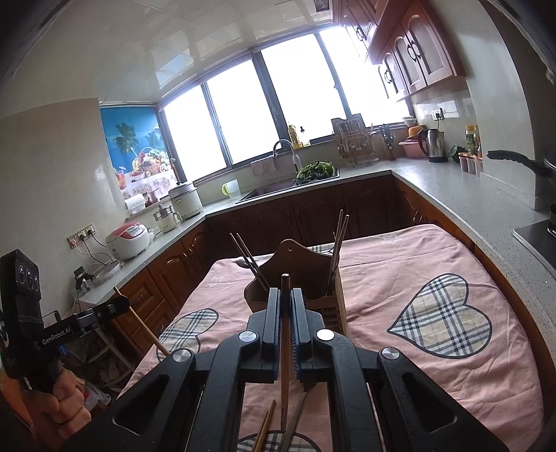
Give the depth of pixel (369, 282) relative to the camera.
a. 0.45 metres
b. 0.67 metres
Answer:
a
Along the viewing direction, how far away is pixel (274, 138)?
a. 3.41 metres
b. 2.00 metres
Answer:
b
If you measured straight from pixel (240, 103) to pixel (378, 115) with a ruler, what would you get?
a. 0.91 metres
b. 1.39 metres
c. 2.12 metres
Answer:
b
Estimate the distance between the camera and pixel (378, 115).
a. 0.91 metres
b. 1.63 metres
c. 0.51 metres
d. 2.92 metres
Answer:
b
